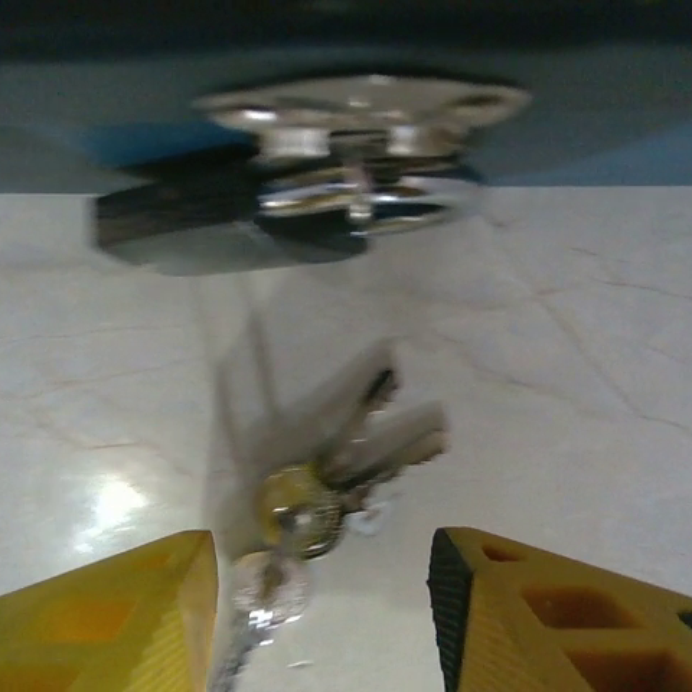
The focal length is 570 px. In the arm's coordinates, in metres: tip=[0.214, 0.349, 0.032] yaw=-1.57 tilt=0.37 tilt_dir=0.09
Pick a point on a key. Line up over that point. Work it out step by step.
Key: pixel (407, 453)
Spot straight below the gripper: (326, 522)
Offset right in the image ≈ 0.016 m
Offset up in the image ≈ 0.013 m
Image right, in the arm's axes = (cos(yaw), sin(yaw)) = (cos(-1.57), sin(-1.57)) = (0.001, -1.000)
Image up, in the arm's axes = (-sin(yaw), cos(yaw)) = (1.000, 0.001)
Move = offset right × image right + offset up × image up = 0.016 × (0.001, -1.000) + 0.013 × (1.000, 0.001) = (0.013, -0.016) m
Target = tip + move = (0.214, 0.349) + (0.013, -0.016) = (0.227, 0.333) m
Distance to move = √(0.013² + (-0.016)²) = 0.021 m
Already lined up (within 0.02 m)? 0.021 ≥ 0.02, so no
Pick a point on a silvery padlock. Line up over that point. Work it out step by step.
Silvery padlock: pixel (358, 195)
Spot straight below the gripper: (326, 522)
Offset right in the image ≈ 0.005 m
Offset up in the image ≈ 0.053 m
Image right, in the arm's axes = (cos(yaw), sin(yaw)) = (cos(-1.57), sin(-1.57)) = (0.001, -1.000)
Image up, in the arm's axes = (-sin(yaw), cos(yaw)) = (1.000, 0.001)
Move = offset right × image right + offset up × image up = 0.005 × (0.001, -1.000) + 0.053 × (1.000, 0.001) = (0.053, -0.005) m
Target = tip + move = (0.214, 0.349) + (0.053, -0.005) = (0.267, 0.344) m
Distance to move = √(0.053² + (-0.005)²) = 0.053 m
Already lined up (within 0.02 m)? 0.053 ≥ 0.02, so no
